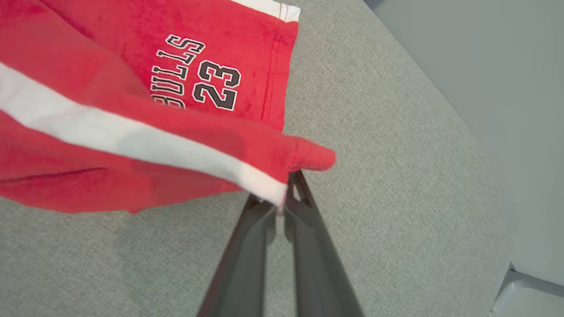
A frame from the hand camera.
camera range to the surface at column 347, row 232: 24.0 centimetres
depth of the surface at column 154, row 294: 18.4 centimetres
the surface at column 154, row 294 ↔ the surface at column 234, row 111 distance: 15.0 centimetres
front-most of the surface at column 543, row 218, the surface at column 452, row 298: The surface at column 452, row 298
